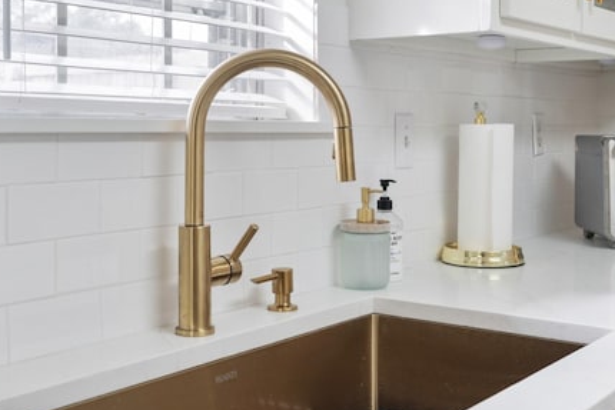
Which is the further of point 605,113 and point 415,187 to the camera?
point 605,113

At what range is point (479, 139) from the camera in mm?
2048

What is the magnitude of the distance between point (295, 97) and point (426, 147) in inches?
17.0

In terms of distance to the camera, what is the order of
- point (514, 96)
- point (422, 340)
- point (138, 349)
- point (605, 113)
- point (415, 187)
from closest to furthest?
1. point (138, 349)
2. point (422, 340)
3. point (415, 187)
4. point (514, 96)
5. point (605, 113)

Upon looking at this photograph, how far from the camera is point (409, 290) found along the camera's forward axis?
1.78 meters

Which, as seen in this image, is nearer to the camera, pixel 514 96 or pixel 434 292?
pixel 434 292

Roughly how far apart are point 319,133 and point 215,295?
15.7 inches

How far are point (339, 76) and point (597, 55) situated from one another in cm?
77

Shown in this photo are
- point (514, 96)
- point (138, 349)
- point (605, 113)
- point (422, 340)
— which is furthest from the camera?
point (605, 113)

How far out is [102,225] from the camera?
1.37m

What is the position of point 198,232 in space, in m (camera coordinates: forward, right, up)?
(1.38, -0.16, -0.04)

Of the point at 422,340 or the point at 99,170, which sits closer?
the point at 99,170

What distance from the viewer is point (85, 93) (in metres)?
1.46

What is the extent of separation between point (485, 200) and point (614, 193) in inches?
18.5

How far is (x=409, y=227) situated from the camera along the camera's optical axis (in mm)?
2069

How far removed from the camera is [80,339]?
134cm

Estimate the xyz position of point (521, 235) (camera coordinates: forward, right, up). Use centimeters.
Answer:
(253, 58, -8)

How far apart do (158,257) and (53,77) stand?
32 cm

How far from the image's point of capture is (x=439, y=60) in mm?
2124

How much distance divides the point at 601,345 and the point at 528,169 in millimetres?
1249

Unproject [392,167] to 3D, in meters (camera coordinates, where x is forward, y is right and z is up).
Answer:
(1.99, 0.18, 0.08)

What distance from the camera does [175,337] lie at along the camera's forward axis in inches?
55.0

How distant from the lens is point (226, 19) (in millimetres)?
1761
